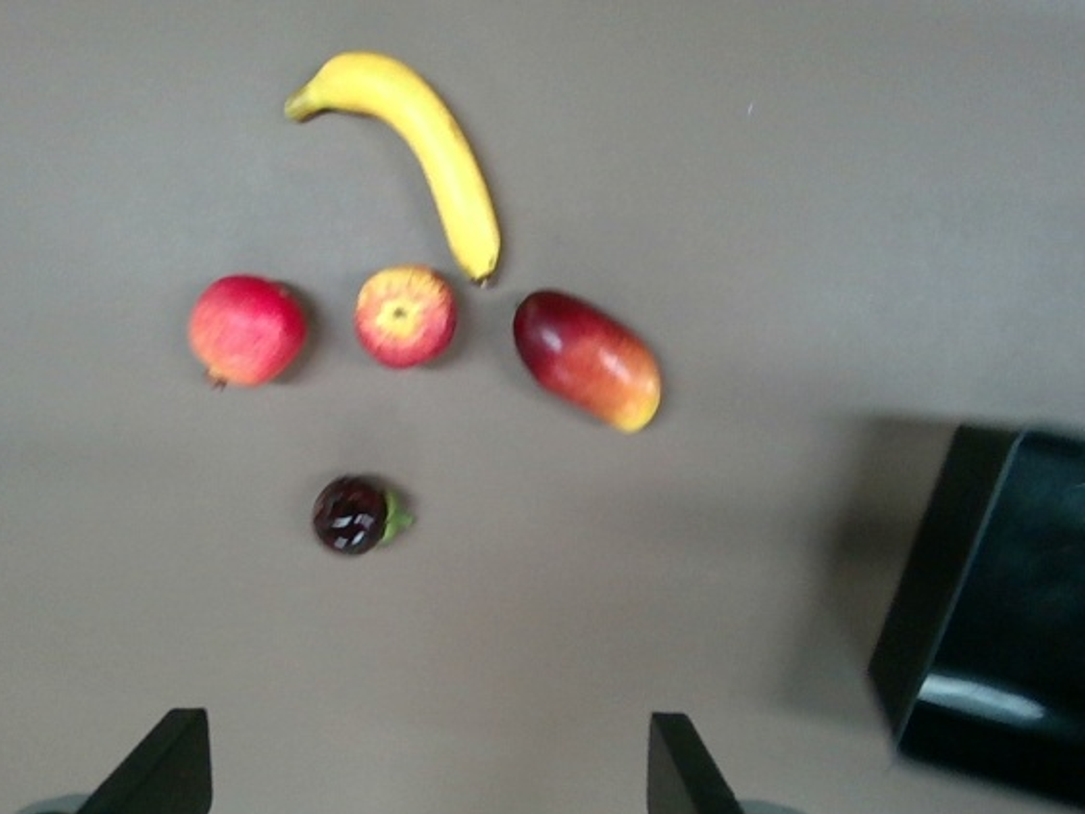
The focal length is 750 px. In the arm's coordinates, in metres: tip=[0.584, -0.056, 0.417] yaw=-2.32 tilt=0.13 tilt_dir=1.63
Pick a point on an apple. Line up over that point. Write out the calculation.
Apple: pixel (406, 303)
Going straight down, the gripper lands at: (510, 450)
Error right in the image ≈ -0.066 m
Error up in the image ≈ 0.112 m
Image right, in the arm's axes = (cos(yaw), sin(yaw)) = (cos(-2.32), sin(-2.32)) = (-0.681, -0.732)
Image up, in the arm's axes = (-sin(yaw), cos(yaw)) = (0.732, -0.681)
Move = error right × image right + error up × image up = -0.066 × (-0.681, -0.732) + 0.112 × (0.732, -0.681) = (0.127, -0.028) m
Goal = tip + move = (0.584, -0.056) + (0.127, -0.028) = (0.711, -0.084) m
Distance to move = √(0.127² + (-0.028)²) = 0.130 m
Lined up to begin with (within 0.02 m)? 0.130 ≥ 0.02, so no
